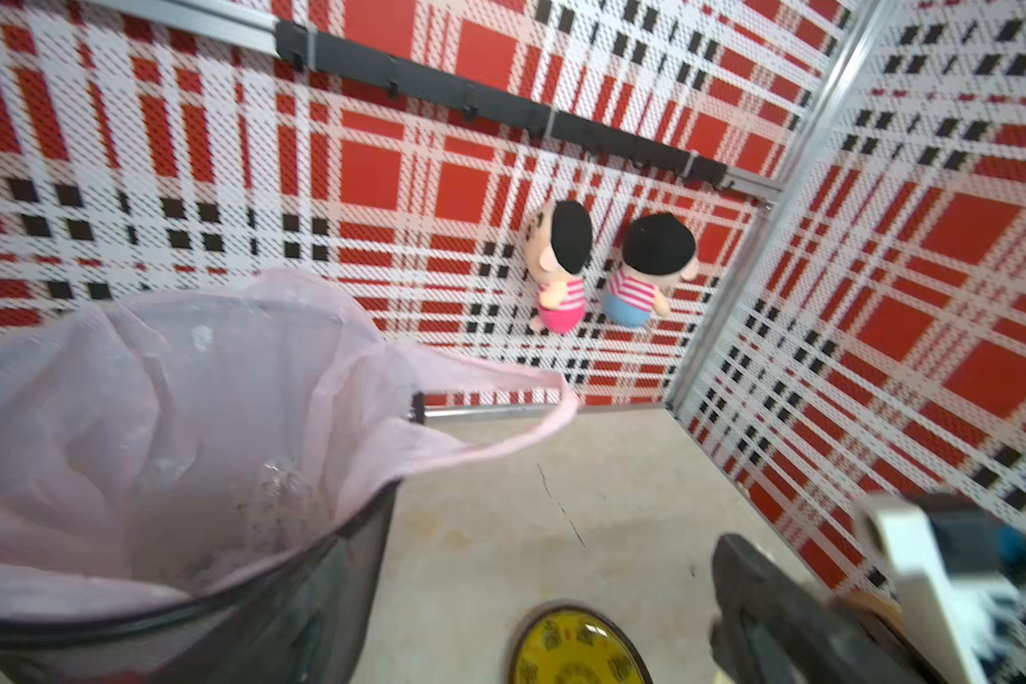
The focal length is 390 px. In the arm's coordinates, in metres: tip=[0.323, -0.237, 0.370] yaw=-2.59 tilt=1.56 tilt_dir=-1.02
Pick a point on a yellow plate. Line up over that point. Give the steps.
Yellow plate: pixel (573, 647)
Where the gripper would land: below the picture
Offset right in the picture: about 0.139 m
Offset up in the picture: about 0.160 m
Picture right, in the arm's axes = (cos(yaw), sin(yaw)) = (cos(-2.59), sin(-2.59)) = (-0.852, -0.524)
Picture up, in the arm's axes = (-sin(yaw), cos(yaw)) = (0.524, -0.852)
Move = offset right * picture right + offset up * picture up = 0.139 * (-0.852, -0.524) + 0.160 * (0.524, -0.852) = (-0.035, -0.209) m
Goal = tip + move = (0.323, -0.237) + (-0.035, -0.209) = (0.288, -0.446) m
Distance to move = sqrt((-0.035)^2 + (-0.209)^2) = 0.212 m
Lined up before the move (within 0.02 m)? 0.212 >= 0.02, so no
